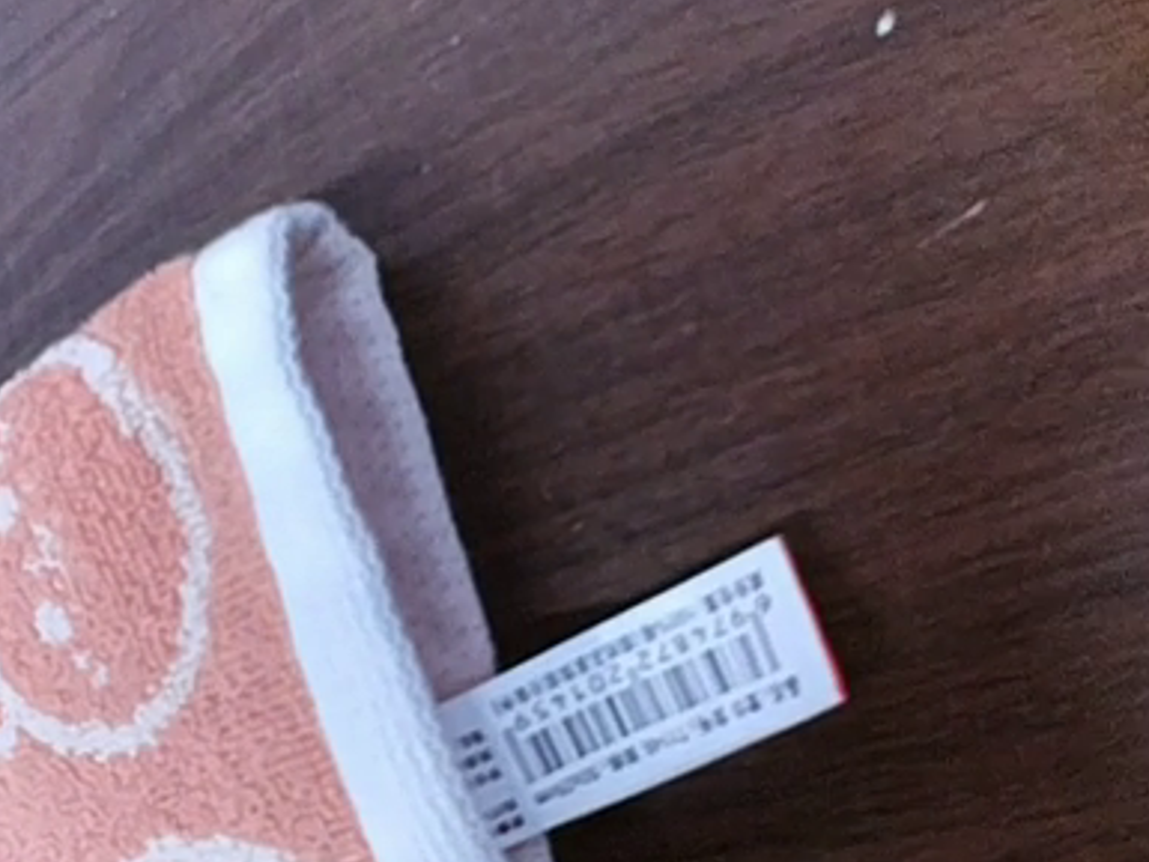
- I'm curious how wide the white label at (711, 666) is. In cm, please. Leave out the unit.
= 1.5
- Give the true size of the white label at (711, 666) along its longest axis. In cm, please. Leave out the unit.
= 3.5
- How far is the white label at (711, 666) from me, looking through this camera (cm)? Leave out the unit.
= 8.7
